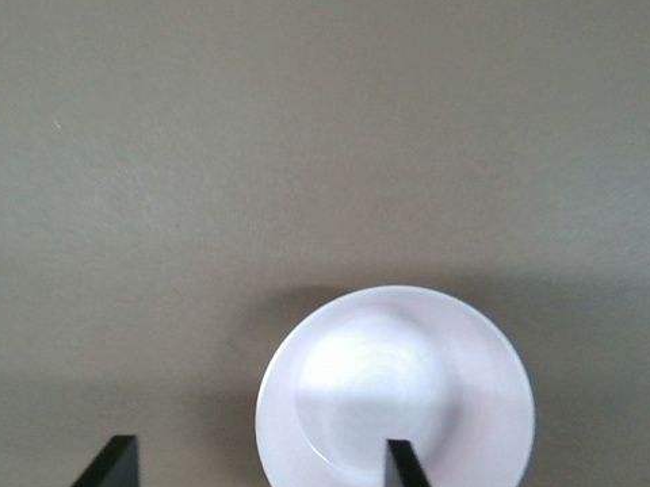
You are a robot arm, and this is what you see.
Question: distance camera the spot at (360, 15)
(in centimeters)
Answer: It's 27.0 centimeters away.

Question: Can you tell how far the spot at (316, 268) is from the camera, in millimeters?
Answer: About 265 millimeters from the camera.

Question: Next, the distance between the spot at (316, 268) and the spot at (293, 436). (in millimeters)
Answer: Around 83 millimeters.

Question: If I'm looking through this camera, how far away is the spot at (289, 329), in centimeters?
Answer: It's 26.3 centimeters away.

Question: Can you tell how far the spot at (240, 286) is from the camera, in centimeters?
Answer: Maybe 26.2 centimeters.

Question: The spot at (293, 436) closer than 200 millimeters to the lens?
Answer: nope

